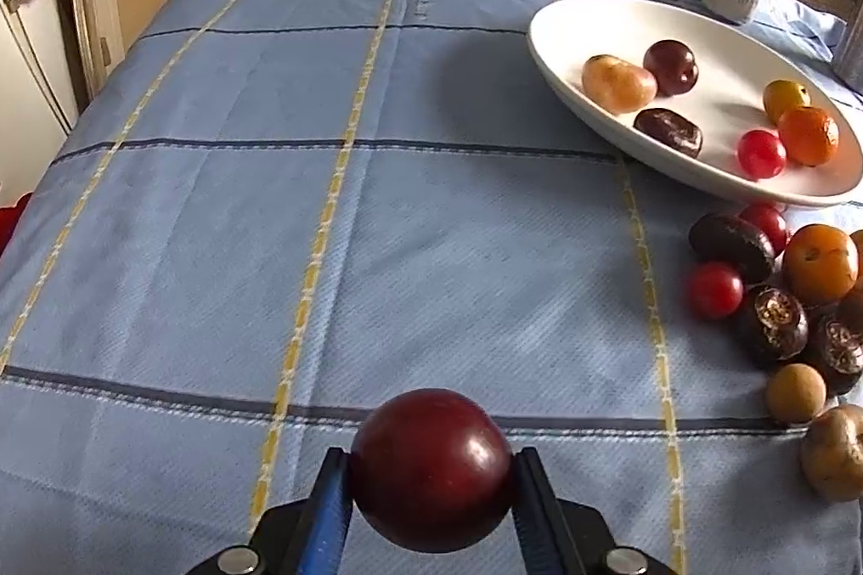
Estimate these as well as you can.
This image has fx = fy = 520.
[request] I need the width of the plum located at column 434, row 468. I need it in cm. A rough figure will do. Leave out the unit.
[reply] 4
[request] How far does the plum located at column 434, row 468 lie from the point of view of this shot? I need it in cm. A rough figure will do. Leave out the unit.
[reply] 11
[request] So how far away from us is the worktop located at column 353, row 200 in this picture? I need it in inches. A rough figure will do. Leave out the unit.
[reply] 10
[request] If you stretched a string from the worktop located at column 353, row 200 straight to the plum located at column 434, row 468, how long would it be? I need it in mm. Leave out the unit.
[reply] 185
